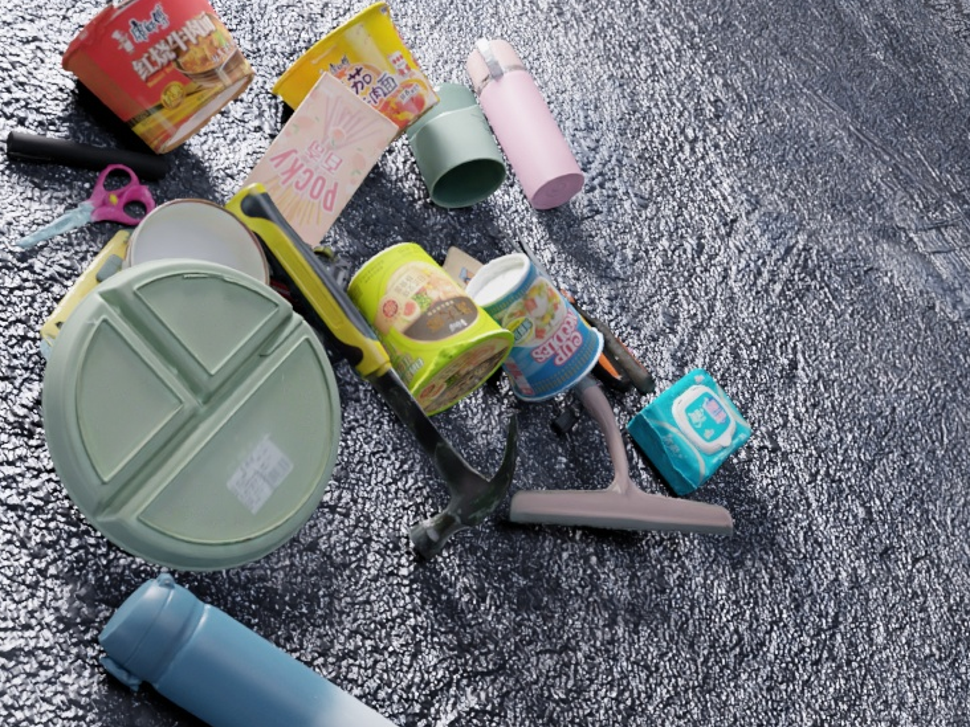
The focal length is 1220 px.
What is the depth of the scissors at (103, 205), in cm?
95.4
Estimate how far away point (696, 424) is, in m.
1.19
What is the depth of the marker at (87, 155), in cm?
98.9
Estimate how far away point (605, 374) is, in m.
1.20
